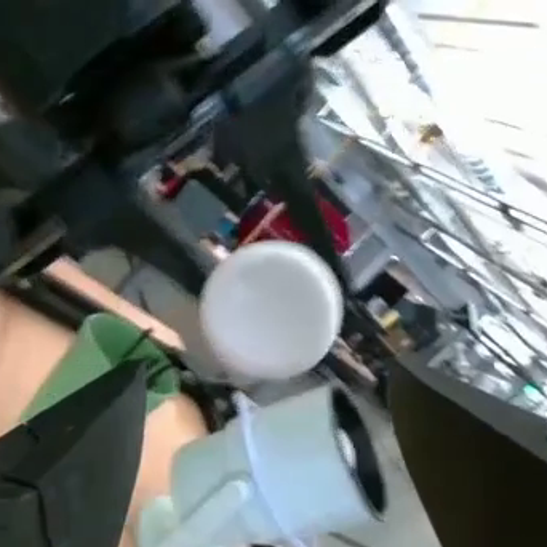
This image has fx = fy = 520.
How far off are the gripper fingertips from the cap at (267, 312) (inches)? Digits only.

0.6

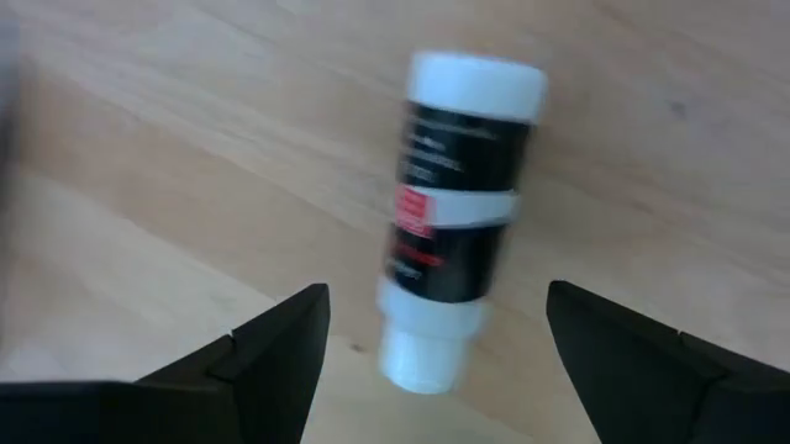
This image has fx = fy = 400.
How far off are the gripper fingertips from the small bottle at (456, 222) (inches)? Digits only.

0.9

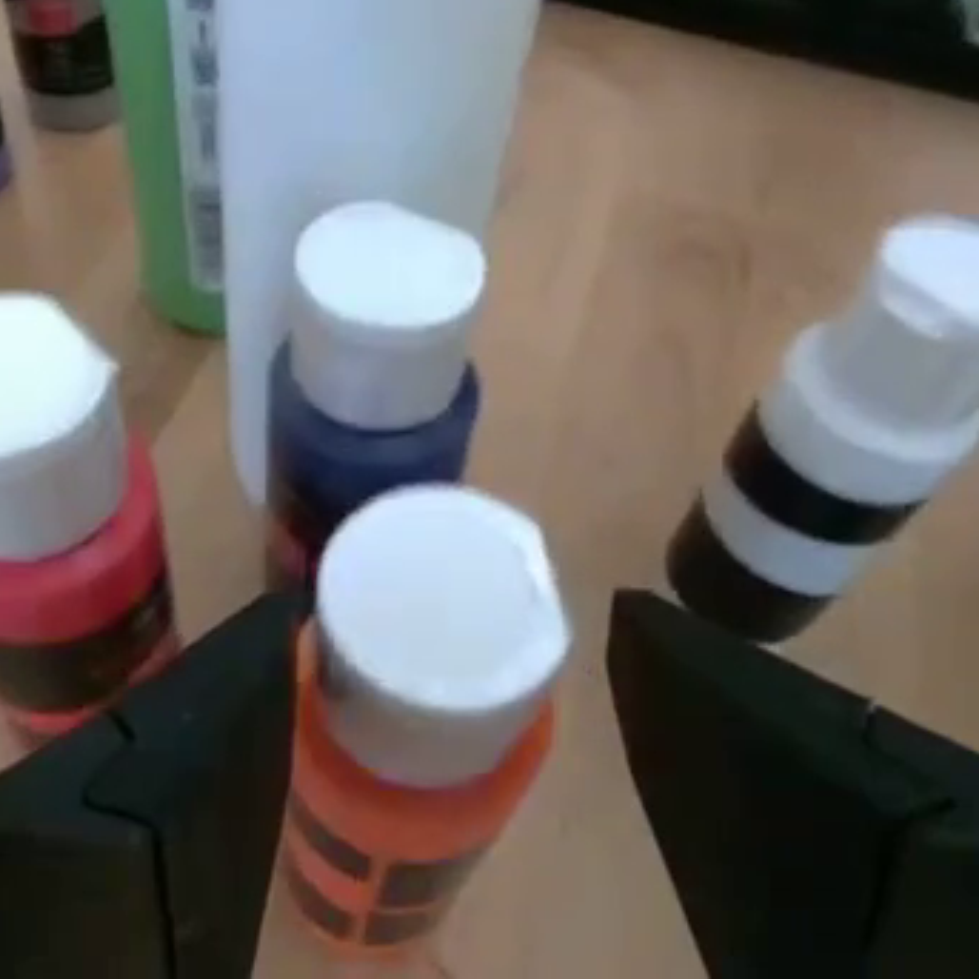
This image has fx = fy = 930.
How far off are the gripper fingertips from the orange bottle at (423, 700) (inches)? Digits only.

0.8

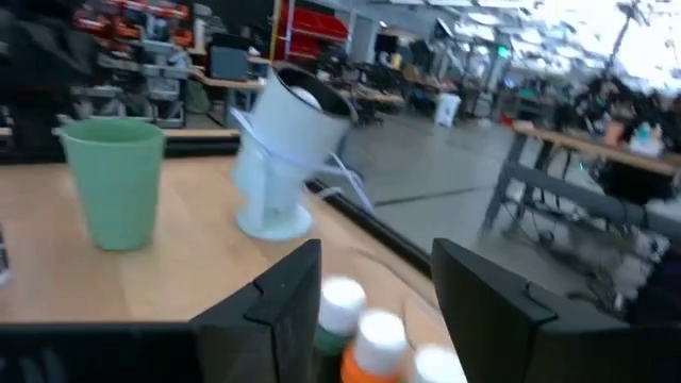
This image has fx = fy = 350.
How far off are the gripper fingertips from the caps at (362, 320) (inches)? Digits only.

3.7

